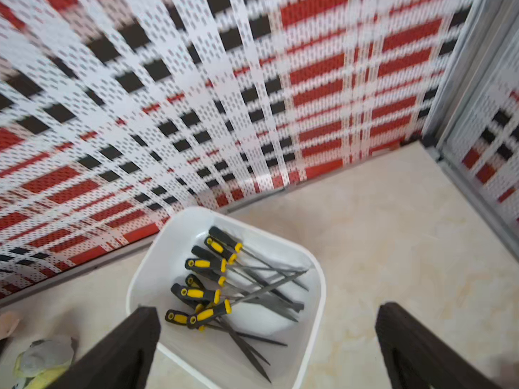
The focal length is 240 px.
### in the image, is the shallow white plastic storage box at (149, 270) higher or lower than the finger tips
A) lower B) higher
B) higher

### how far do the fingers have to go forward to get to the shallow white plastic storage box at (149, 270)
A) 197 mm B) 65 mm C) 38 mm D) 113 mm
A) 197 mm

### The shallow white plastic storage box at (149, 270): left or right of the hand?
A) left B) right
A) left

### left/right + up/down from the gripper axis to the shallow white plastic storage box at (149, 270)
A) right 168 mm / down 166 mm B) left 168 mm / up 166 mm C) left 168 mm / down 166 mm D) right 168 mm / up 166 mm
C) left 168 mm / down 166 mm

